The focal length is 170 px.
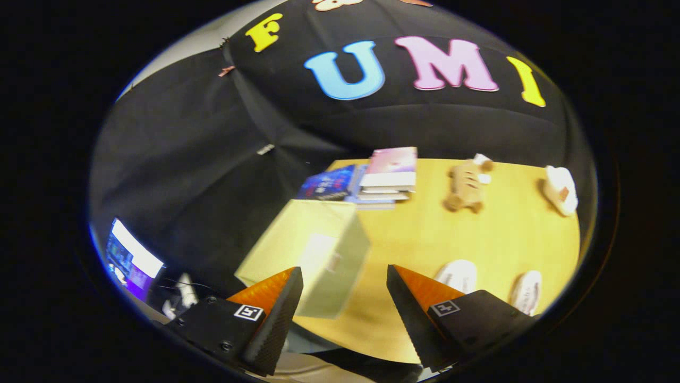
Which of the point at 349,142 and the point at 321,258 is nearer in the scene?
the point at 321,258

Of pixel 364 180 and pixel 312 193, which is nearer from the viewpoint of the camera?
pixel 364 180

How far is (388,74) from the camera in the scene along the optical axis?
48.5cm

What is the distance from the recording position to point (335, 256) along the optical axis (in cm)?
29.6

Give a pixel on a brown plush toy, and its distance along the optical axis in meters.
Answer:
(467, 185), 0.407 meters

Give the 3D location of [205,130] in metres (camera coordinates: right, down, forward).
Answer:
(-0.754, -0.422, 0.636)

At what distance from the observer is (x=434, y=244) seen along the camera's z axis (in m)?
0.389

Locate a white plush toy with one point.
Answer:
(562,190)

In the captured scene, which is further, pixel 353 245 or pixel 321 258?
pixel 321 258

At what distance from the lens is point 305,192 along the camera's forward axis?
0.698 m

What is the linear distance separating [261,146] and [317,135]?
366mm

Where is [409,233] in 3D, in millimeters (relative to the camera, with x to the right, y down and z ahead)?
(177, 110, 448)

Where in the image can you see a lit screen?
(133, 258)

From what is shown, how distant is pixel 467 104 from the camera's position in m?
0.443

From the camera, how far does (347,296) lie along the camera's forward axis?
0.350 m

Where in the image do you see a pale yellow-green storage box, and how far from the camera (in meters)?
(310, 250), 0.505 meters

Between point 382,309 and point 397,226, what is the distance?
0.268 metres

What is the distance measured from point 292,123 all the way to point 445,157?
2.680 ft

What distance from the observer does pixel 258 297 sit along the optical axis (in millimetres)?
84

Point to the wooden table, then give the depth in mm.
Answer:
(457, 233), 381 mm

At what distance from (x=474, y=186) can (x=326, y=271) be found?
17.94 inches

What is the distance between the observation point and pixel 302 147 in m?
0.963
